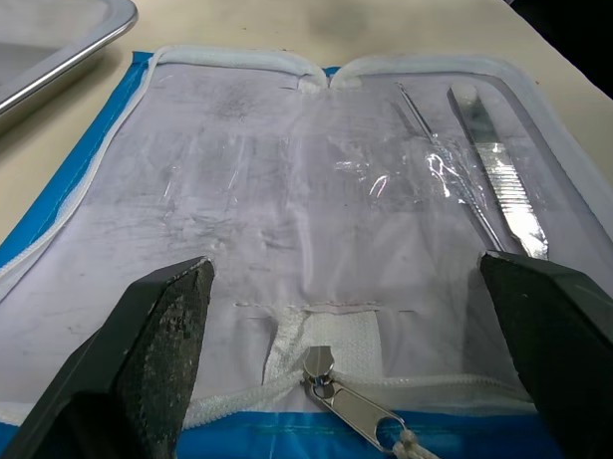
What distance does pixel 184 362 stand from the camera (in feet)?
0.247

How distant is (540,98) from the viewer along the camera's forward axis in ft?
0.564

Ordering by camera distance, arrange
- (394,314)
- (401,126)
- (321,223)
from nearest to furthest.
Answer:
1. (394,314)
2. (321,223)
3. (401,126)

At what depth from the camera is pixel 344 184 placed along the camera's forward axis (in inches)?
5.23

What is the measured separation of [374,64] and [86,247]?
5.84 inches

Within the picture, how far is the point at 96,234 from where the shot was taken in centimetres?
12.2

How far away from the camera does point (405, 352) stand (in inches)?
3.72

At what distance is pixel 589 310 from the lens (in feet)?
0.206

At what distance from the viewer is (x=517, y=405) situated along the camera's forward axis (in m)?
0.083

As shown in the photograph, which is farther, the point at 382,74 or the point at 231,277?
the point at 382,74

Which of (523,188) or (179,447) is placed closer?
(179,447)

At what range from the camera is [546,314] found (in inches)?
2.78

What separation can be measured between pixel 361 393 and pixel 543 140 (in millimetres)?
125

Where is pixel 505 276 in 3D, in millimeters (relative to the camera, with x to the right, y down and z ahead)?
(44, 10, 87)

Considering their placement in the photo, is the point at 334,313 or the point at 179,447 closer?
the point at 179,447

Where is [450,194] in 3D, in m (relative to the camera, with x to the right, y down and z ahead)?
(0.046, -0.011, 0.127)

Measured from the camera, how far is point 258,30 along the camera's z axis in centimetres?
24.9

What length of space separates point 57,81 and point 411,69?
160mm

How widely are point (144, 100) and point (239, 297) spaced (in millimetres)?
116

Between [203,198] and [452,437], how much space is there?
9.6 cm

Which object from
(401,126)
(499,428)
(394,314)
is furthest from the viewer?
(401,126)

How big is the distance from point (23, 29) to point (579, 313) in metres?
0.319

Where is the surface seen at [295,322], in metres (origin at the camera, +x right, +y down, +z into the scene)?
(-0.003, 0.024, 0.102)
